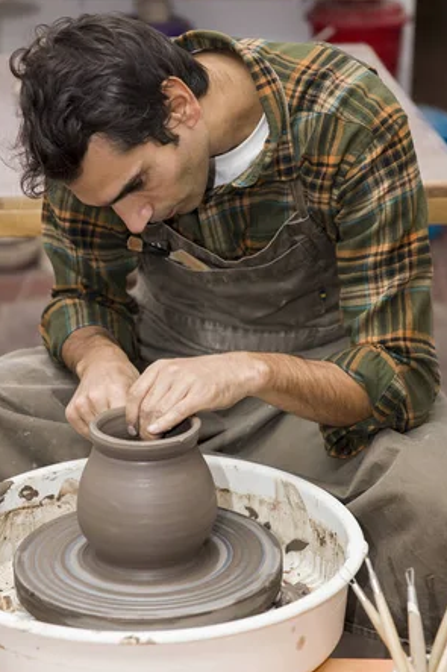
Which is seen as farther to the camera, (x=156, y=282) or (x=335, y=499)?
(x=156, y=282)

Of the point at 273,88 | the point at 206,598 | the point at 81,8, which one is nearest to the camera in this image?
the point at 206,598

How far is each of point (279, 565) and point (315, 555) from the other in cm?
23

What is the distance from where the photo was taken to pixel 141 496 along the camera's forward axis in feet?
6.72

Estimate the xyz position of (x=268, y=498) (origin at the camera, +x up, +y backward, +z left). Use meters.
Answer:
(-0.28, -2.41, -0.08)

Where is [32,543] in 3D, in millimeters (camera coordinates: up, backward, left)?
(-328, -2204, 302)

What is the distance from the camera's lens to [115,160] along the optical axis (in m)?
2.18

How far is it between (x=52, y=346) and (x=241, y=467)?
19.2 inches

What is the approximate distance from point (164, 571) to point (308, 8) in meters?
5.03

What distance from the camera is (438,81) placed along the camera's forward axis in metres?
8.91

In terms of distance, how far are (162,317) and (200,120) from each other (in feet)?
1.83

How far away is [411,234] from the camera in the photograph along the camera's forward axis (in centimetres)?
239

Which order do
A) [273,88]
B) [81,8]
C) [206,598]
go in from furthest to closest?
[81,8], [273,88], [206,598]

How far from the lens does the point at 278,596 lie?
7.12 feet

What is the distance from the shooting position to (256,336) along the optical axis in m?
2.62

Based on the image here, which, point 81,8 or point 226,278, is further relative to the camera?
point 81,8

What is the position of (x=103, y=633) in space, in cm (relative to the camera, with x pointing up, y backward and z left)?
(-40, -186, 16)

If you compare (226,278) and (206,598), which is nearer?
(206,598)

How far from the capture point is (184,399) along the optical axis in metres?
2.10

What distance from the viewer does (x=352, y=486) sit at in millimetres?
2351

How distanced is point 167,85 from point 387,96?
425 mm

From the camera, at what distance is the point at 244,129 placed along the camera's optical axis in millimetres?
2444

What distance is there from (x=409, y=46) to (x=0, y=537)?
4891 mm
